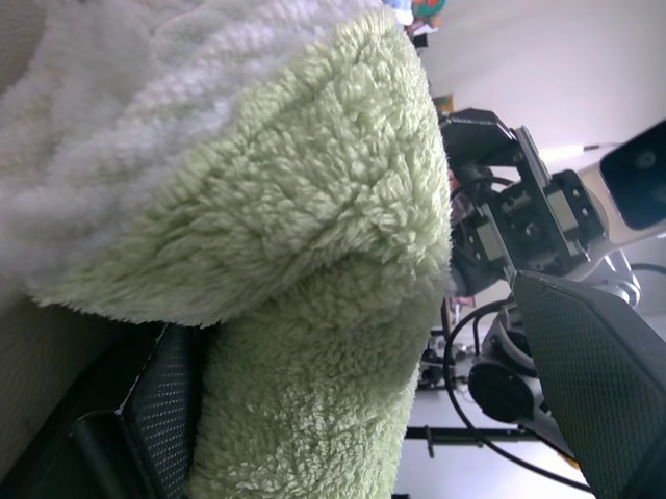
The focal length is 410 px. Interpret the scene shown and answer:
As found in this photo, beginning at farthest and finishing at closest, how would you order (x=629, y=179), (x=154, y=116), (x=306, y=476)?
(x=629, y=179) → (x=306, y=476) → (x=154, y=116)

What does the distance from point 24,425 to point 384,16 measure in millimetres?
84

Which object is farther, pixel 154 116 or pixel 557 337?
pixel 557 337

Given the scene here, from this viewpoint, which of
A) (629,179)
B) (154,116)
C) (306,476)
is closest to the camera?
(154,116)

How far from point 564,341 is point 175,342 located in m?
0.07

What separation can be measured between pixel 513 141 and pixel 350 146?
0.528ft

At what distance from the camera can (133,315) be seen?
0.06 m

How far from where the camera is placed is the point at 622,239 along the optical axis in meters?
0.19

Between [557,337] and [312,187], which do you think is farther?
[557,337]

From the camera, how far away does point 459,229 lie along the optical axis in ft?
0.69

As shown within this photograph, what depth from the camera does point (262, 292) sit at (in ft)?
0.20

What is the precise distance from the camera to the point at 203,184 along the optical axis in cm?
5.3

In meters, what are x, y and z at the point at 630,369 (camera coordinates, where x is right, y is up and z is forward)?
(0.044, -0.018, 0.061)

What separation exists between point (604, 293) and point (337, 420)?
5.5cm

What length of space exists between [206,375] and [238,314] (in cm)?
1.9

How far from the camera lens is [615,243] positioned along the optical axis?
0.19 metres

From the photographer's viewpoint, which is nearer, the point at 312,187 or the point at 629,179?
the point at 312,187

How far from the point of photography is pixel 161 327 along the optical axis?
0.07 m

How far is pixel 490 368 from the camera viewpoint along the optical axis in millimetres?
329

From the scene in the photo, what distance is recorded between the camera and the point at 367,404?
0.08 metres

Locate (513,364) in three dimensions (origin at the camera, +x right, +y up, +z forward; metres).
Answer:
(0.140, -0.088, 0.317)

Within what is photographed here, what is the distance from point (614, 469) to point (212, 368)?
7.0cm

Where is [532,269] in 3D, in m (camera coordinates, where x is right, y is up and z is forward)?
(0.094, -0.009, 0.193)
